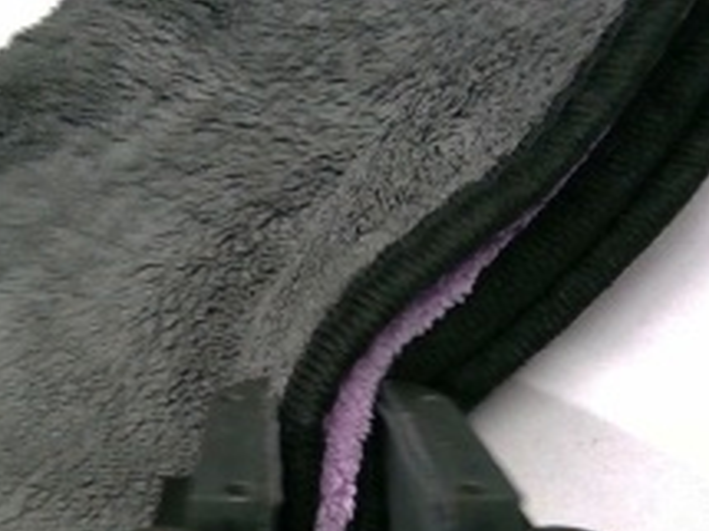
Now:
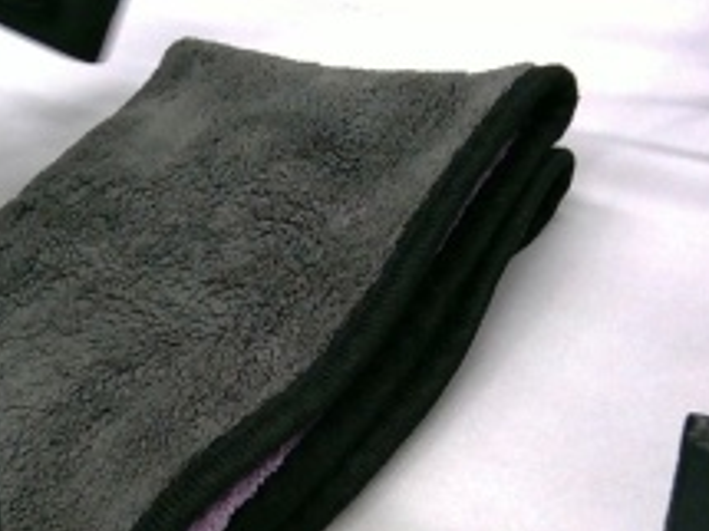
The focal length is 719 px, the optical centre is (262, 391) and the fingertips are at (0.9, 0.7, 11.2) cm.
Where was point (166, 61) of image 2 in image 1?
out of view
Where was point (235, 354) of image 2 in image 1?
[409, 149]
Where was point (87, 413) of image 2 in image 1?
[248, 274]
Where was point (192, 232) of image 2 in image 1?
[339, 30]
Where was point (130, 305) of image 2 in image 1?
[269, 132]
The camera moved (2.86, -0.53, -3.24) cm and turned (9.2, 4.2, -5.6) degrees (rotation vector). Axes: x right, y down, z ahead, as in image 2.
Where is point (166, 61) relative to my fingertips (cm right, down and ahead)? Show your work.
In image 1: out of view, so can't triangulate
Depth by eye ≈ 24.9 cm
Right of the camera = (x − centre x) × depth / focal length = (166 − 262) × 24.9 / 719 = -3.3 cm
Down from the camera = (y − centre y) × depth / focal length = (61 − 391) × 24.9 / 719 = -11.4 cm
From the fingertips = (right, down, depth) − fingertips = (-3.3, -11.4, 24.9) − (0.9, 0.7, 11.2) = (-4.2, -12.1, 13.7) cm
Between the fingers? no
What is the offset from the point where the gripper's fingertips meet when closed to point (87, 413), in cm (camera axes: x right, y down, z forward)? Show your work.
In image 1: (248, 274)
Lens distortion: small
Corrected for the turn = (248, 274) rotated by (-9.2, -4.2, 5.6) degrees = (201, 387)
Parallax in x = 201 − 87 = 114 px
Pixels from centre = 201 − 262 = -61 px
Depth = (focal length × move right − pixels from centre × move ahead) / parallax = (719 × 2.86 − (-61) × (-3.24)) / 114 = (2056.34 − 197.64) / 114 = 1858.7 / 114 = 16.3 cm
Right of the camera = (x − centre x) × depth / focal length = (87 − 262) × 16.3 / 719 = -4.0 cm
Down from the camera = (y − centre y) × depth / focal length = (413 − 391) × 16.3 / 719 = 0.5 cm
From the fingertips = (right, down, depth) − fingertips = (-4.0, 0.5, 16.3) − (0.9, 0.7, 11.2) = (-4.9, -0.2, 5.1) cm
Between the fingers? no
